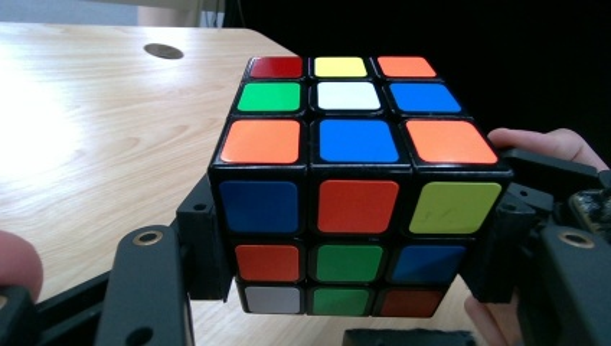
(1) Tell me the width of the colour cube at (353,188) in the real world.
Solution: 0.062 m.
(2) Compute the depth of the colour cube at (353,188) in camera coordinates.
Solution: 0.066 m.
